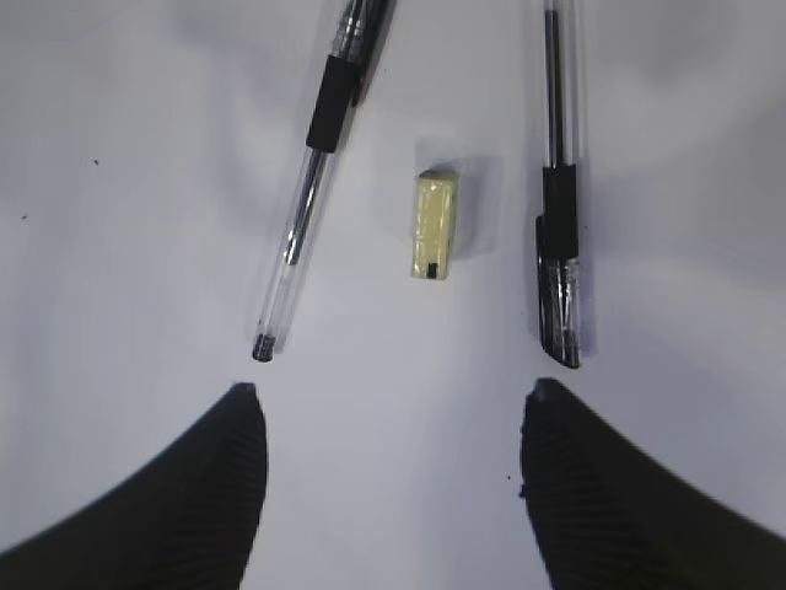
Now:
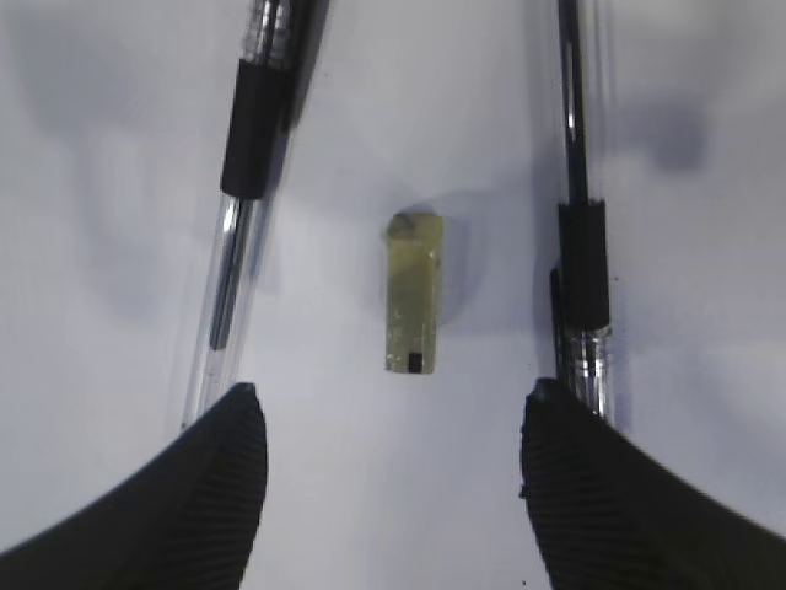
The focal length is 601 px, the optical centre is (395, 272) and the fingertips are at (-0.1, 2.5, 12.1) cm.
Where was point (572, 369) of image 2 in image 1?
[550, 292]
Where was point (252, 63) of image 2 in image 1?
[336, 57]
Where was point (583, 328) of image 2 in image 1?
[558, 259]
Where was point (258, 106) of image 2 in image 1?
[338, 86]
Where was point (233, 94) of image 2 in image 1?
[322, 78]
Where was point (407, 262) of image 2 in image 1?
[430, 196]
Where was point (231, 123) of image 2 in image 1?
[318, 98]
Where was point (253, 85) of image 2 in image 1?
[336, 73]
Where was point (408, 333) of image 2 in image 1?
[428, 249]
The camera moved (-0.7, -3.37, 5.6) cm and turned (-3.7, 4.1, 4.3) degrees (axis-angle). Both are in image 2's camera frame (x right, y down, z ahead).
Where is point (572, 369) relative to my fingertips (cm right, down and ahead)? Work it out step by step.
Same point in image 1: (550, 292)
Lens distortion: small
Corrected for the turn = (550, 292) rotated by (3.7, -4.1, -4.3) degrees = (505, 243)
Disparity in y = 243 - 369 = -126 px
Pixels from centre = 243 - 272 = -29 px
Depth = (focal length * move down - pixels from centre * move ahead) / disparity = (601 * (-3.37) - (-29) * 5.6) / (-126) = (-2025.37 - (-162.4)) / (-126) = -1862.97 / (-126) = 14.8 cm
Right of the camera = (x - centre x) * depth / focal length = (572 - 395) * 14.8 / 601 = 4.4 cm
Down from the camera = (y - centre y) * depth / focal length = (369 - 272) * 14.8 / 601 = 2.4 cm
From the fingertips = (right, down, depth) - fingertips = (4.4, 2.4, 14.8) - (-0.1, 2.5, 12.1) = (4.5, -0.1, 2.7) cm
Is that point where the fingertips would close? no
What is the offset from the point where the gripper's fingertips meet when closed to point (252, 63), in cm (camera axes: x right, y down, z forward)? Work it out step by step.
Same point in image 1: (336, 57)
Lens distortion: small
Corrected for the turn = (336, 57) rotated by (3.7, -4.1, -4.3) degrees = (272, 16)
Disparity in y = 16 - 63 = -47 px
Pixels from centre = 16 - 272 = -256 px
Depth = (focal length * move down - pixels from centre * move ahead) / disparity = (601 * (-3.37) - (-256) * 5.6) / (-47) = (-2025.37 - (-1433.6)) / (-47) = -591.77 / (-47) = 12.6 cm
Right of the camera = (x - centre x) * depth / focal length = (252 - 395) * 12.6 / 601 = -3.0 cm
Down from the camera = (y - centre y) * depth / focal length = (63 - 272) * 12.6 / 601 = -4.4 cm
From the fingertips = (right, down, depth) - fingertips = (-3.0, -4.4, 12.6) - (-0.1, 2.5, 12.1) = (-2.9, -6.9, 0.5) cm
Is that point where the fingertips would close? no
